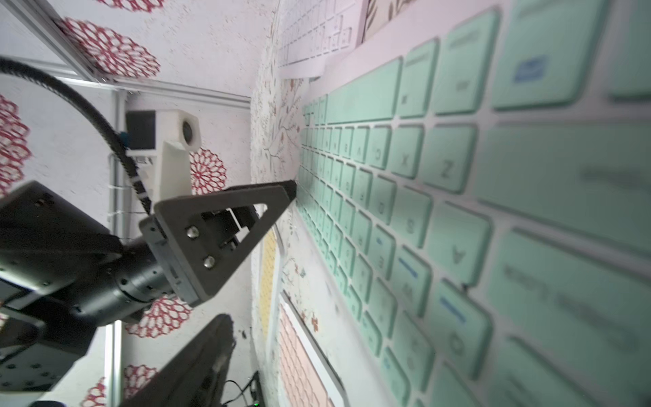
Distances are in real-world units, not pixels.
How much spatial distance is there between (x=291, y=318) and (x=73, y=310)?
20.2 centimetres

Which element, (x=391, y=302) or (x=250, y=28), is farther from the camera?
(x=250, y=28)

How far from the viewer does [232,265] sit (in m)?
0.15

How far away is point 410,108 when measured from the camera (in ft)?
0.31

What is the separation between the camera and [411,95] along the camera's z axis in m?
0.09

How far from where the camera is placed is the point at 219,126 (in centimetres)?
77.9

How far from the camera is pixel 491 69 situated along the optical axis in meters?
0.06

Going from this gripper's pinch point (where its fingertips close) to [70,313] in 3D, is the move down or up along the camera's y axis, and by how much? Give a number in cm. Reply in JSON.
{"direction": "down", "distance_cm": 3.4}

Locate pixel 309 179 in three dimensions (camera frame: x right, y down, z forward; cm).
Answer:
(-1.3, -1.8, 22.1)

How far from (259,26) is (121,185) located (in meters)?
0.56

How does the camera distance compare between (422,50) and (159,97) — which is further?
(159,97)

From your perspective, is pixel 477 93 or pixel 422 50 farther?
pixel 422 50

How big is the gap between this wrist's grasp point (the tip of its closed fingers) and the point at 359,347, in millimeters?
63

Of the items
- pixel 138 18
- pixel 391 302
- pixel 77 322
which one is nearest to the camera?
pixel 391 302

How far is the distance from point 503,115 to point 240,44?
0.63 metres

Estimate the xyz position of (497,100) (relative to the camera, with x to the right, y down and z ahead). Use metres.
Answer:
(0.049, -0.026, 0.063)

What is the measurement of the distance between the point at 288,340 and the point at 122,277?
0.21m

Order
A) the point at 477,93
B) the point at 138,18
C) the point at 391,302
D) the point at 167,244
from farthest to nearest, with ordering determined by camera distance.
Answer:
the point at 138,18
the point at 167,244
the point at 391,302
the point at 477,93

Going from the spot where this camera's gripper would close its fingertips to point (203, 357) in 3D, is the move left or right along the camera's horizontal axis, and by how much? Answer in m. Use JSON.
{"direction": "left", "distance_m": 0.041}

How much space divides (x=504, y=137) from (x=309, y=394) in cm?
27.2

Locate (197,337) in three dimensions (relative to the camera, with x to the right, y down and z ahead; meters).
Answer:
(-0.043, 0.045, 0.079)

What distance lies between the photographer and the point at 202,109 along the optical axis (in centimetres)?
76.0

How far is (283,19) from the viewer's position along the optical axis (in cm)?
31.4

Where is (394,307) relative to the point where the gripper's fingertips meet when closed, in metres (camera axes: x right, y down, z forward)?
(0.033, -0.003, 0.012)

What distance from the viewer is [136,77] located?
0.66 metres

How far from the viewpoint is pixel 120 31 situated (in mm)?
496

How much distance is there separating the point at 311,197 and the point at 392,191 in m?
0.12
